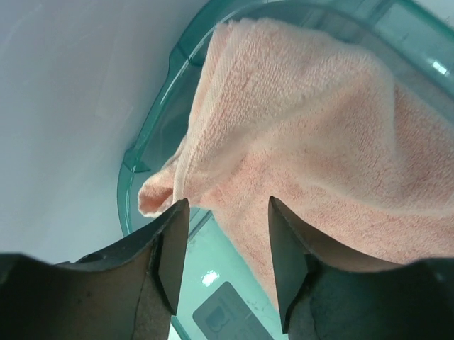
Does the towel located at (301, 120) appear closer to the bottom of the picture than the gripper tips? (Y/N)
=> N.
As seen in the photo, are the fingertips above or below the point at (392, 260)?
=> In the photo, the fingertips are above the point at (392, 260).
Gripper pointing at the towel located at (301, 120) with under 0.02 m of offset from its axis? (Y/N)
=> N.
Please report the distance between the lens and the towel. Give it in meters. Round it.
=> Somewhere near 0.15 m.
